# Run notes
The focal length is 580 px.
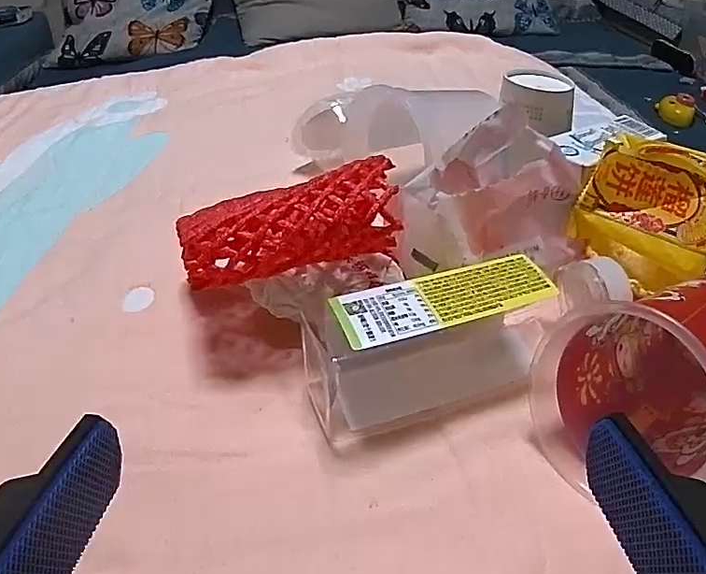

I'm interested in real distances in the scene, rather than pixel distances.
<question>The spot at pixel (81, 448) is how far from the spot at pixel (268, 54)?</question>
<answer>64.5 centimetres</answer>
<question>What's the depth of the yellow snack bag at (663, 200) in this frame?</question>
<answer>29.2 centimetres</answer>
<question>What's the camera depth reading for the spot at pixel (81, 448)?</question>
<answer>9.5 centimetres</answer>
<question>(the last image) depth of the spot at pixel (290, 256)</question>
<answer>25.7 centimetres</answer>
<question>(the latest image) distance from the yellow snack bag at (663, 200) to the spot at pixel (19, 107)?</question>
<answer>68.3 centimetres</answer>
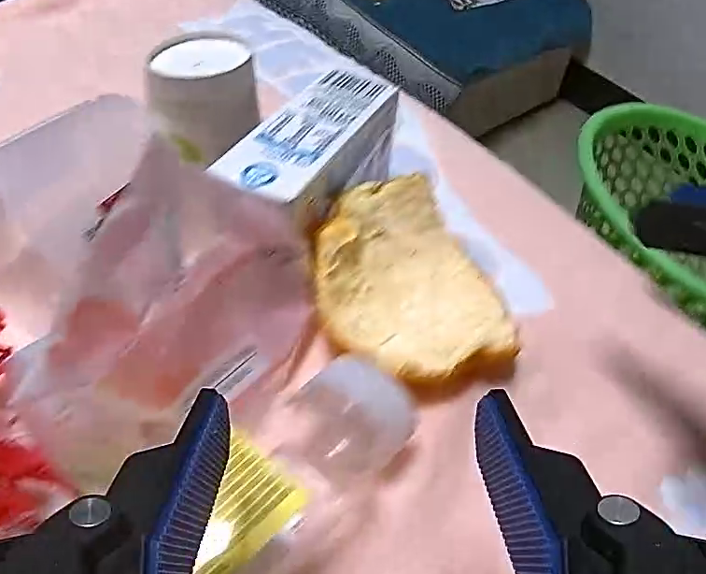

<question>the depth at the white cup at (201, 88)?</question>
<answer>24.2 centimetres</answer>
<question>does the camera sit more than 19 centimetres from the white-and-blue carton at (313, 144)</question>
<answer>yes</answer>
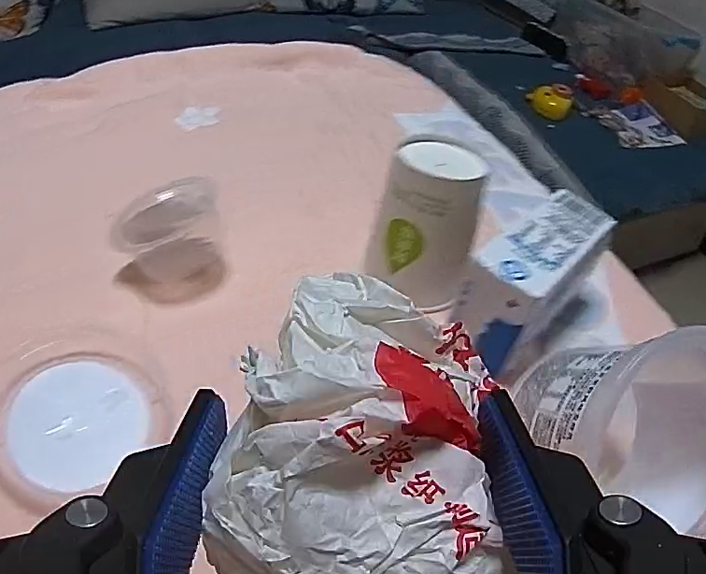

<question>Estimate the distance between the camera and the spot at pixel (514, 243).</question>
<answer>28.6 centimetres</answer>
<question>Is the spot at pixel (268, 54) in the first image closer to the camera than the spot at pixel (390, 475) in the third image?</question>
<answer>no</answer>
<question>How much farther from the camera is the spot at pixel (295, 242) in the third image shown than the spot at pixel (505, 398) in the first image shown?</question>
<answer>9.7 centimetres</answer>
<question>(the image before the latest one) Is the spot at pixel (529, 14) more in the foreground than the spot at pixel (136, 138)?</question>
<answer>no</answer>
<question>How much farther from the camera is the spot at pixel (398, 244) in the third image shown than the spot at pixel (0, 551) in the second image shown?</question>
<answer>24.0 centimetres</answer>
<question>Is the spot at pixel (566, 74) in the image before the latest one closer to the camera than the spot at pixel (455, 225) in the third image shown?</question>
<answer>no</answer>
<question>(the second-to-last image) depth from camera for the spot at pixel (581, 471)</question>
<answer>9.0 centimetres</answer>
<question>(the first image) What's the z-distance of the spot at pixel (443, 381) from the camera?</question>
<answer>27.2 centimetres</answer>
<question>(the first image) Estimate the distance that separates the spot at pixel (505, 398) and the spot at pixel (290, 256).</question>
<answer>12.2 centimetres</answer>
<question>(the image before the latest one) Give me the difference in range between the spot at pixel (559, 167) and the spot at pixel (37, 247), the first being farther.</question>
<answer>129.3 centimetres</answer>
